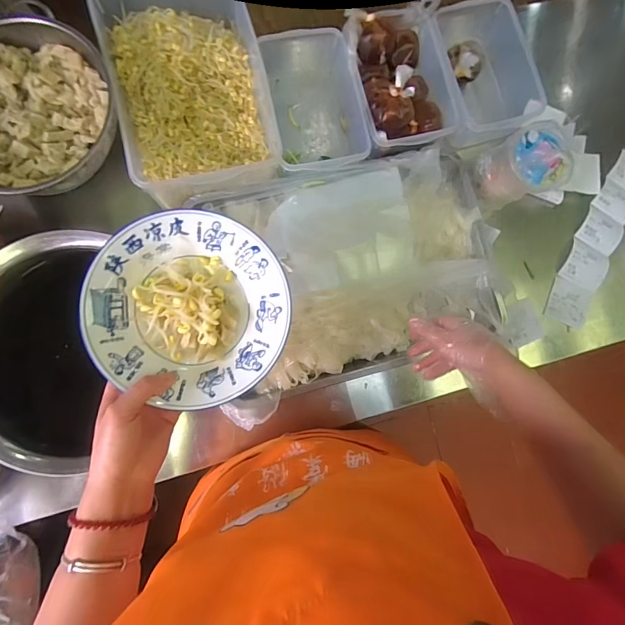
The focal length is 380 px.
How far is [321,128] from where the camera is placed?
700 millimetres

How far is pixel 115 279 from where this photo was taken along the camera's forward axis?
380 millimetres

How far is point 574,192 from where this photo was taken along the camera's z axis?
2.304 feet

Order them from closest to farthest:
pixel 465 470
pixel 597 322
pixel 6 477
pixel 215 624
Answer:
pixel 215 624 → pixel 6 477 → pixel 465 470 → pixel 597 322

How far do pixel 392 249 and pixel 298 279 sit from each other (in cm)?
15.9

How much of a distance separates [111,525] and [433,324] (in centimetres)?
42.0

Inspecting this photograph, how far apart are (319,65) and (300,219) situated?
0.301 metres

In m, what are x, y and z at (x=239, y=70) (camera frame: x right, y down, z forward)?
(-0.116, -0.386, 0.605)

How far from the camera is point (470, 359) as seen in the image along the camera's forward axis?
0.453 metres

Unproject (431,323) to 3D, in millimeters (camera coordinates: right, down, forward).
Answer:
(160, 15, 511)

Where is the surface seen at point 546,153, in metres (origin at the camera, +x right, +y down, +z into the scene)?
(0.333, -0.226, 0.541)

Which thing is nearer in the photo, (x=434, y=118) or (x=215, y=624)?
(x=215, y=624)

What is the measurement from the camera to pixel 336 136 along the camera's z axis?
683 millimetres

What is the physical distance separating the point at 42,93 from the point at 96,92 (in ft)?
0.242

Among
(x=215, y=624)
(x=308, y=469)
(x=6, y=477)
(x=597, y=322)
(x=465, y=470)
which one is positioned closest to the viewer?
(x=215, y=624)

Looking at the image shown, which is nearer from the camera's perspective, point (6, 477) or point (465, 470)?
point (6, 477)

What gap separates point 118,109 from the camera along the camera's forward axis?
522 millimetres

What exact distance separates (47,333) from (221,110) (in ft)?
1.392

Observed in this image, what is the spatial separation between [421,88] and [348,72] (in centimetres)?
13.9

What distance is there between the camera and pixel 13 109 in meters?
0.533

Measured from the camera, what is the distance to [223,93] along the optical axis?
2.048 feet

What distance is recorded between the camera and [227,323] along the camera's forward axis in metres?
0.416

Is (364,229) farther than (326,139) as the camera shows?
No
